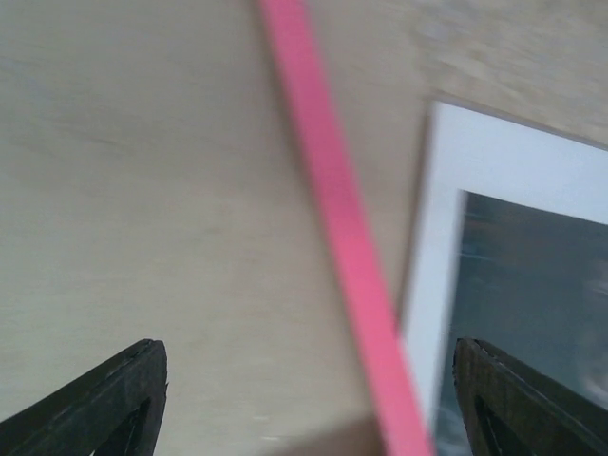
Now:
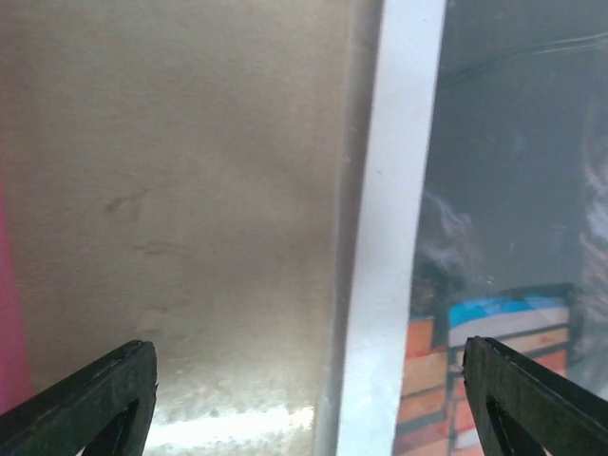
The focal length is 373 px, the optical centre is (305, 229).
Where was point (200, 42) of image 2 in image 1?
[295, 333]
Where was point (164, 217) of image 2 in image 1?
[272, 424]
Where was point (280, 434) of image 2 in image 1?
out of view
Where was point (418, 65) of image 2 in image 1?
[423, 327]
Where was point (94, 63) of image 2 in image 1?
[246, 350]
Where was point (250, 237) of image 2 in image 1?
[315, 435]
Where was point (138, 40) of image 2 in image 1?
[266, 337]
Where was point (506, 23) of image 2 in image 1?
[493, 287]
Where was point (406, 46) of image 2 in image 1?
[415, 317]
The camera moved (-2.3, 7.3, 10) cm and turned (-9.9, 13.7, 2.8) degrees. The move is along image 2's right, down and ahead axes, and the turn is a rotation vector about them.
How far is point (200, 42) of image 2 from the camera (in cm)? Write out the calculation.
Same point in image 1: (295, 333)
Lens distortion: small
Corrected for the turn = (295, 333) rotated by (9.9, -13.7, -2.8) degrees = (209, 271)
Parallax in y = 271 − 42 = 229 px
Pixels from centre = 271 − 229 = 42 px
Depth = (focal length × move down − pixels from centre × move ahead) ÷ parallax = (373 × 7.3 − 42 × 10) ÷ 229 = (2722.9 − 420) ÷ 229 = 2302.9 ÷ 229 = 10.1 cm
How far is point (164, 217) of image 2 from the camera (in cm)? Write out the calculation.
Same point in image 1: (272, 424)
Lens distortion: small
Corrected for the turn = (272, 424) rotated by (9.9, -13.7, -2.8) degrees = (192, 358)
Parallax in y = 358 − 217 = 141 px
Pixels from centre = 358 − 229 = 129 px
Depth = (focal length × move down − pixels from centre × move ahead) ÷ parallax = (373 × 7.3 − 129 × 10) ÷ 141 = (2722.9 − 1290) ÷ 141 = 1432.9 ÷ 141 = 10.2 cm
